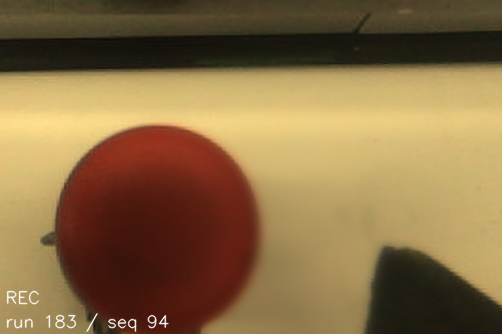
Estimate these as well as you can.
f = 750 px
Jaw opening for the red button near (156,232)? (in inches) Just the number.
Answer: 1.5
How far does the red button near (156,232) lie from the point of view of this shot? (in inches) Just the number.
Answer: 5.4
